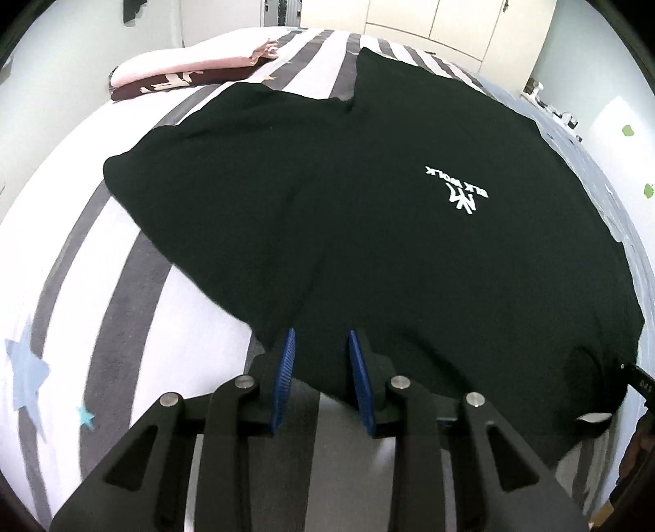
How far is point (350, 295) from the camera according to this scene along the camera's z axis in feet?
0.422

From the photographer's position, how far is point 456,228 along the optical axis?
0.531 ft

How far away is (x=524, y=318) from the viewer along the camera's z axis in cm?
13.1

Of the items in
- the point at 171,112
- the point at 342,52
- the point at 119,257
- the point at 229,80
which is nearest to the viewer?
the point at 119,257

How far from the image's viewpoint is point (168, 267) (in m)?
0.131

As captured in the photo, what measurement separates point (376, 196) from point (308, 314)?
95 mm

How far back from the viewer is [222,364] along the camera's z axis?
0.361 feet

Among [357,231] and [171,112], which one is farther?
[171,112]

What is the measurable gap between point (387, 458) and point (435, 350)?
0.062m

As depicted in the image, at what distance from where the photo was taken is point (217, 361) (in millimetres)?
111

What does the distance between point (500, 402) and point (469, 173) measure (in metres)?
0.203

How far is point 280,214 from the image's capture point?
148mm

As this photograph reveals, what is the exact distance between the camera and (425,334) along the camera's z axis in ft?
0.397

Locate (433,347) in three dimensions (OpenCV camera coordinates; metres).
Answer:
(0.059, 0.042, 0.118)

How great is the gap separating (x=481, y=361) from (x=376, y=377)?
0.269ft

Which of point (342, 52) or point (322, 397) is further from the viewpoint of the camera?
point (342, 52)

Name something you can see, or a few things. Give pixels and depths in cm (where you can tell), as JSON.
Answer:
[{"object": "black cotton T-shirt", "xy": [369, 229], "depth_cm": 15.0}, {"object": "small white printed logo", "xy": [461, 192], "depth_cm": 18.5}, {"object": "bed", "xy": [82, 254]}]

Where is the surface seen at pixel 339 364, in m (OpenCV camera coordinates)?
(0.009, 0.046, 0.112)
